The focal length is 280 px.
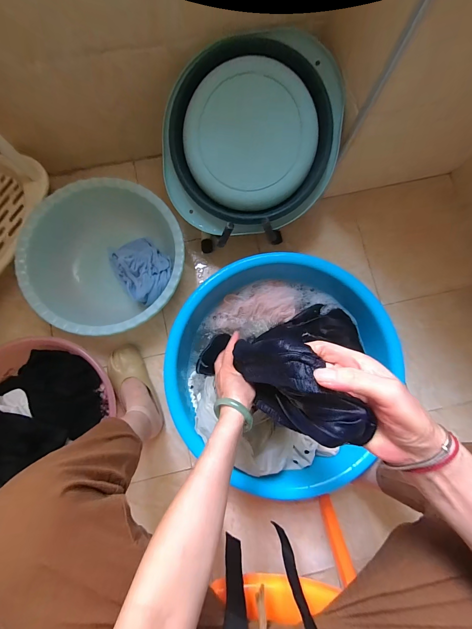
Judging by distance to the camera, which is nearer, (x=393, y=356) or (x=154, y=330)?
(x=393, y=356)

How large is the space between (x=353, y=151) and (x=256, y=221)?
0.300 m

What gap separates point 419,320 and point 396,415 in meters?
0.651

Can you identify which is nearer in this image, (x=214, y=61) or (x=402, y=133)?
(x=214, y=61)

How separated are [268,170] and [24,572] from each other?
2.250 feet

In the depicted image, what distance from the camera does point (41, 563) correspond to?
248mm

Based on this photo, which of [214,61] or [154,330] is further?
[154,330]

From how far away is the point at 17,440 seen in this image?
50.7 centimetres

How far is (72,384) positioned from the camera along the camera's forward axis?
1.978 feet

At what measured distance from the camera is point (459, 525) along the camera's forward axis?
0.237m

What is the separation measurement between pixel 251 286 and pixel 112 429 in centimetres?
42.2

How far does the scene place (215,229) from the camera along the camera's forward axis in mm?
669

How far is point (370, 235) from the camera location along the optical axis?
763 millimetres

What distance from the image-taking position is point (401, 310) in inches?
30.06

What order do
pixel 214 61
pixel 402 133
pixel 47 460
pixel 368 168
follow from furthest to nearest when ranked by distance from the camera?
pixel 368 168
pixel 402 133
pixel 214 61
pixel 47 460

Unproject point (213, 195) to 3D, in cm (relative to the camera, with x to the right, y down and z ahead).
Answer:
(-5.1, -26.4, 62.1)

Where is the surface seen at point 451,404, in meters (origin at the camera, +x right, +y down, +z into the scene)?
(0.576, 0.240, 0.747)

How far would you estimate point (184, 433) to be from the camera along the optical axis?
0.565 meters

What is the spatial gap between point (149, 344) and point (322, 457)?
0.501 meters

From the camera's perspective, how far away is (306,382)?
25.9 centimetres

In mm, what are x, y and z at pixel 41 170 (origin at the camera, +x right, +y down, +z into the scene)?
(-473, -350, 678)

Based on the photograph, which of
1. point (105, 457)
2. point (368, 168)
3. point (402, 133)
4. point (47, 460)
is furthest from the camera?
point (368, 168)

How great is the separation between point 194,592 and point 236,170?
66.7 centimetres
